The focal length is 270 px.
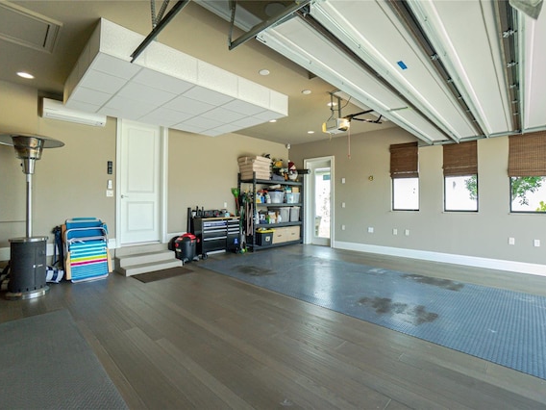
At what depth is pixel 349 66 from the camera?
260 centimetres

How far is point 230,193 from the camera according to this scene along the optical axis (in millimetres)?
6793

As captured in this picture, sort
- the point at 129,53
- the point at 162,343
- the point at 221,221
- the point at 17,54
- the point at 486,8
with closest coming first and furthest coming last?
1. the point at 486,8
2. the point at 162,343
3. the point at 129,53
4. the point at 17,54
5. the point at 221,221

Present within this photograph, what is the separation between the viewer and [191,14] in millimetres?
2477

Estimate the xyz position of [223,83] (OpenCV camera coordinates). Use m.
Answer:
(-0.63, -1.57, 3.51)

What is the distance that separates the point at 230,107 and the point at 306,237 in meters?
4.86

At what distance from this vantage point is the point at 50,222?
14.3ft

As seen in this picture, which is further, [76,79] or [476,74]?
[76,79]

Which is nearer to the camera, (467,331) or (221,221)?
(467,331)

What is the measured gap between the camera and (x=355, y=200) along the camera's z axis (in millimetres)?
6734

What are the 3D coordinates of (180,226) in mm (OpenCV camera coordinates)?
(-1985, 468, 5881)

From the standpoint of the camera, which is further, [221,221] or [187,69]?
[221,221]

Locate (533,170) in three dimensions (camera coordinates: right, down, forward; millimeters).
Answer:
(4513, -588, 4447)

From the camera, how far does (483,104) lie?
337cm

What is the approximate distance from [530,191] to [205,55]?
574cm

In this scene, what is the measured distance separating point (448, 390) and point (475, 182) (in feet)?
15.5

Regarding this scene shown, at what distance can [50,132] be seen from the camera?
14.3ft

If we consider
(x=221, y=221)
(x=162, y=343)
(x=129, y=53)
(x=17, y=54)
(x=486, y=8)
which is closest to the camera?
(x=486, y=8)

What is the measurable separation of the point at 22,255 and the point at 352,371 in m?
4.01

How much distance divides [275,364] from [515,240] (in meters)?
5.12

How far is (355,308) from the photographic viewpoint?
3010 mm

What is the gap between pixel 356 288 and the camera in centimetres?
373

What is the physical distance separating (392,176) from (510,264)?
2692mm
